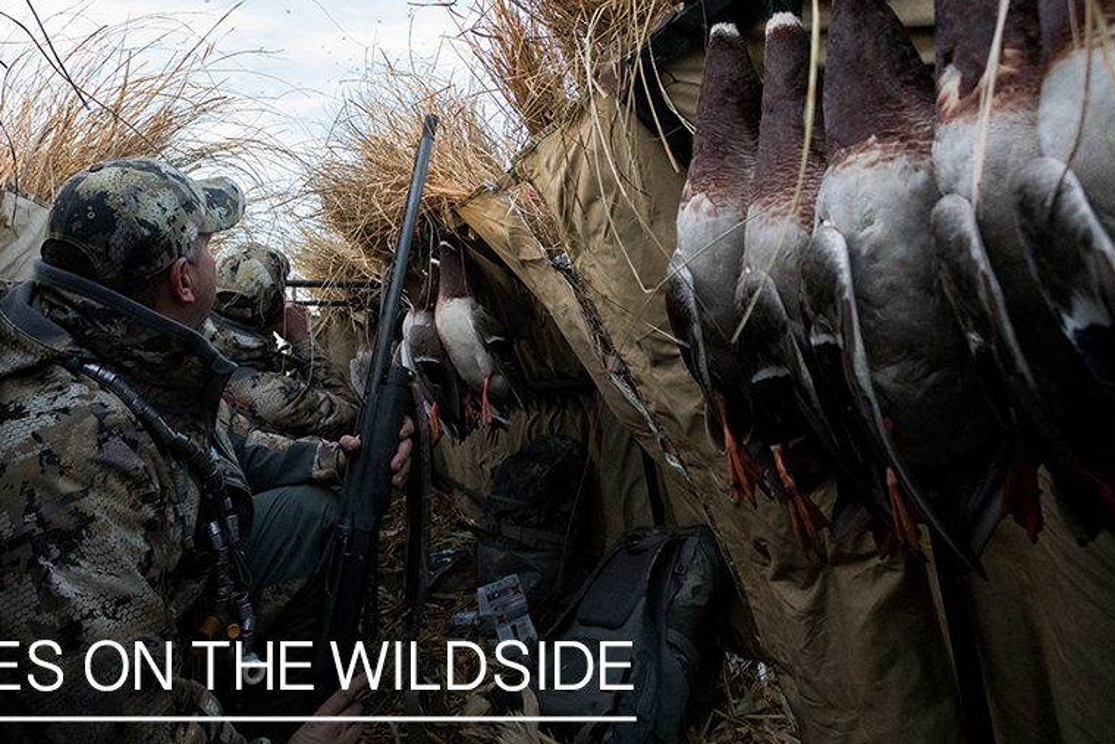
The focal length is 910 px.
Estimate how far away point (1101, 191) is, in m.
0.48
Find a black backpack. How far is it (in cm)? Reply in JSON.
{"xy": [657, 636], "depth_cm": 155.1}
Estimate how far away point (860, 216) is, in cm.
60.9
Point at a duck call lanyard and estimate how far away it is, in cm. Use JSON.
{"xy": [192, 521], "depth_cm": 101.9}
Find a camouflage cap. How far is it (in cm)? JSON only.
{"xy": [140, 216], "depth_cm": 105.6}
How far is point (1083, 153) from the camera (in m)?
0.49
